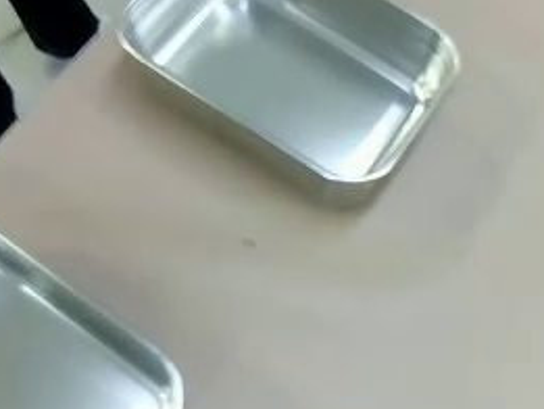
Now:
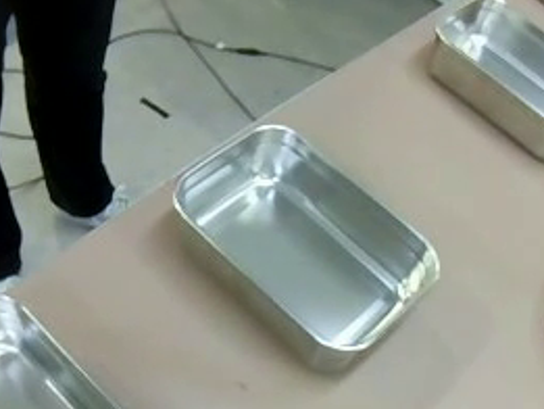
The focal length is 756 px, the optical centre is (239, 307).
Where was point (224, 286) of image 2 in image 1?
[206, 127]
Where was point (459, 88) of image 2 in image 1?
out of view
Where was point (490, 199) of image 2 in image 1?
out of view
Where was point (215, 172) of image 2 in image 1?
out of view
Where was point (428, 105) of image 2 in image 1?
out of view
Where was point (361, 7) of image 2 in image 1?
out of view
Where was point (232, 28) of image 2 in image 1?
out of view
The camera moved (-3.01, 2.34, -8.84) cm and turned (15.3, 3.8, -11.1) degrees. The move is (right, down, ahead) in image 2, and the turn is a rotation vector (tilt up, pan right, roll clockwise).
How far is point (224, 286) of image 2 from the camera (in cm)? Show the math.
Same point in image 1: (206, 127)
Lens distortion: small
With the camera's turn undone = (206, 127) rotated by (-15.3, -3.8, 11.1) degrees = (172, 323)
Parallax in x = 172 - 224 = -52 px
Pixels from centre = 172 - 239 = -67 px
Depth = (focal length * move right - pixels from centre * move ahead) / parallax = (756 * (-3.01) - (-67) * (-8.84)) / (-52) = (-2275.56 - 592.28) / (-52) = -2867.84 / (-52) = 55.2 cm
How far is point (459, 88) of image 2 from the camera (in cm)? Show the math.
Same point in image 1: out of view, so can't triangulate
Depth by eye ~ 70.9 cm
